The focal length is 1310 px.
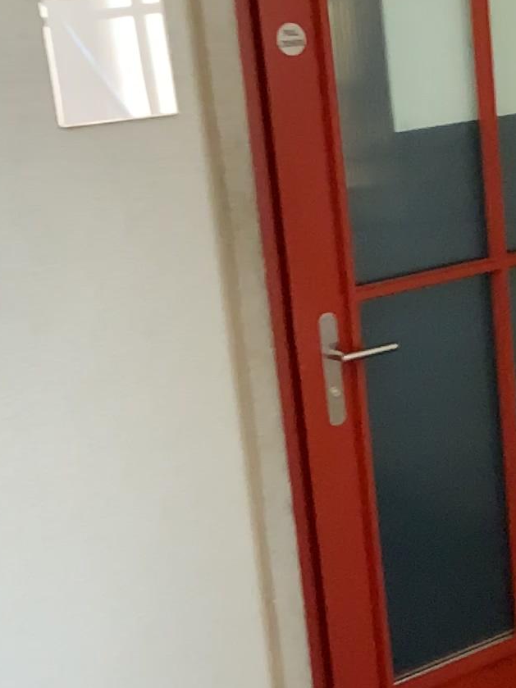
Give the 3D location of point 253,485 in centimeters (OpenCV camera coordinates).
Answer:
(-1, 27, 250)

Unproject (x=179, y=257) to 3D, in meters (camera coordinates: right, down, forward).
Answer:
(-0.14, -0.15, 2.36)

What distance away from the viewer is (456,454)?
283 cm

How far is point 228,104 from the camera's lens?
92.5 inches

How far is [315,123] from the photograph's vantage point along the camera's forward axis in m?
2.51

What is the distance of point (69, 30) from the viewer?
7.23 feet

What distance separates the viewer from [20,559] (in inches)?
90.5

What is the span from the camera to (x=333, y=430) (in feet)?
8.66

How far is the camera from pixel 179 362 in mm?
2394

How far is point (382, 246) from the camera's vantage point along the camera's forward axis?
2674 mm

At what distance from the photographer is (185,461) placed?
2428 millimetres
